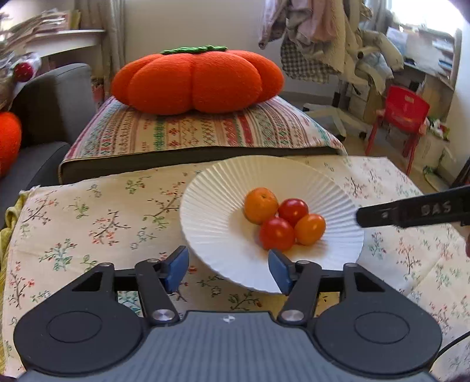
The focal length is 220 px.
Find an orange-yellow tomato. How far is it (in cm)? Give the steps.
Pixel: (310, 229)
Edges: (300, 244), (318, 214)
Size in the image = sqrt((318 - 300)^2 + (244 - 214)^2) = 35 px
Real size ≈ 3.7 cm
Distance from the camera = focal length * real size / size in the image = 220 * 3.7 / 35 = 23.3 cm
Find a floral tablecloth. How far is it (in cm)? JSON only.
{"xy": [88, 223], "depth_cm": 24.1}
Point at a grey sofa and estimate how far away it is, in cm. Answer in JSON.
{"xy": [53, 103], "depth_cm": 32.8}
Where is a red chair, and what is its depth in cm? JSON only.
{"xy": [402, 115], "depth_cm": 90.8}
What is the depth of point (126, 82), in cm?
33.5
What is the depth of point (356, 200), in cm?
32.6
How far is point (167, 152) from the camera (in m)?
0.333
